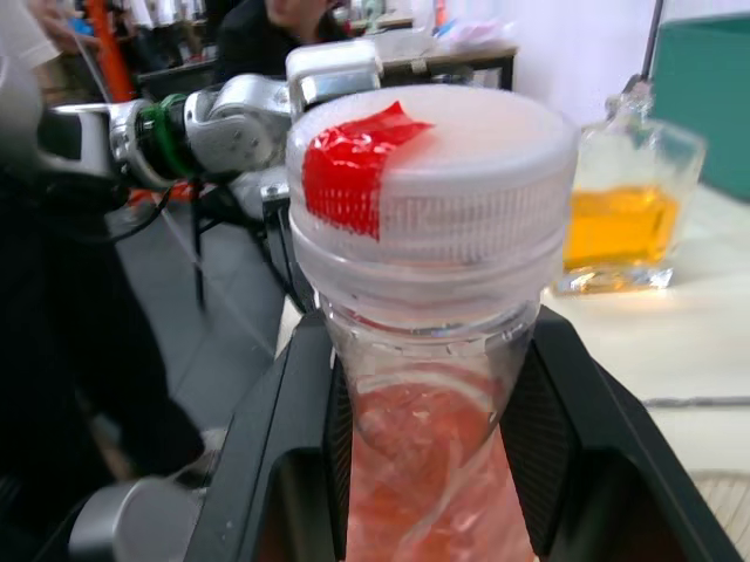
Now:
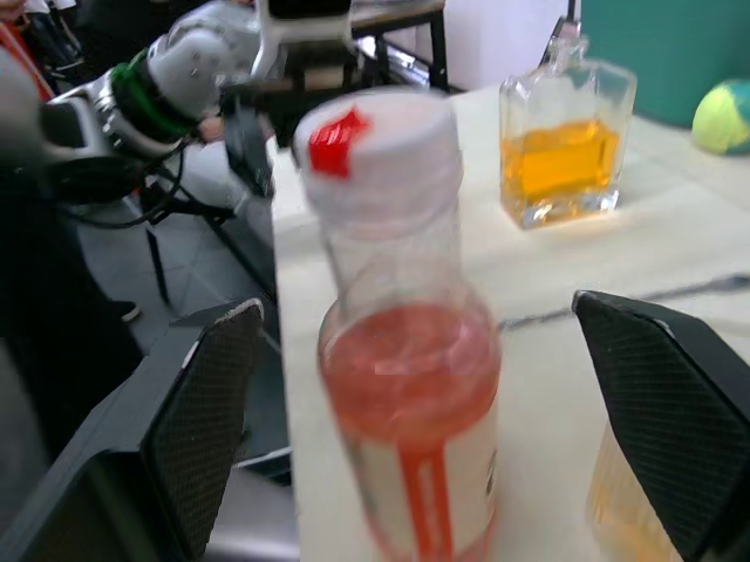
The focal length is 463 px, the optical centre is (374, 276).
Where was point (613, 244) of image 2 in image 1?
[659, 329]
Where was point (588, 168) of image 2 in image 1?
[640, 238]
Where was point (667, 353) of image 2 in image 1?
on the gripper
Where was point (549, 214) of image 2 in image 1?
[588, 284]
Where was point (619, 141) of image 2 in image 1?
[678, 212]
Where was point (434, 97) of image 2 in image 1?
moved
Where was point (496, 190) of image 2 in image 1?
hidden
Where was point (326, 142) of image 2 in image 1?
moved
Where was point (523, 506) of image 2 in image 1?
out of view
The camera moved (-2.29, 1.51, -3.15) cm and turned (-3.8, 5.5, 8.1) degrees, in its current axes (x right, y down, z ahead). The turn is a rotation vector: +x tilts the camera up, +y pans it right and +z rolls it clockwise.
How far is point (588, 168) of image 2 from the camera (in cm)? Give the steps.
Same point in image 1: (640, 238)
Lens distortion: small
With the camera's turn undone = (640, 238) rotated by (3.8, -5.5, -8.1) degrees = (577, 177)
Shift in x = 577 - 588 = -11 px
Pixels from centre = 577 - 374 = 203 px
Depth = (focal length * move right - pixels from centre * move ahead) / shift = (463 * (-2.29) - 203 * (-3.15)) / (-11) = (-1060.27 - (-639.45)) / (-11) = -420.82 / (-11) = 38.3 cm
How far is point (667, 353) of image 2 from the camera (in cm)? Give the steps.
Same point in image 1: it moves with the camera, so can't triangulate
Depth by eye: about 7.2 cm
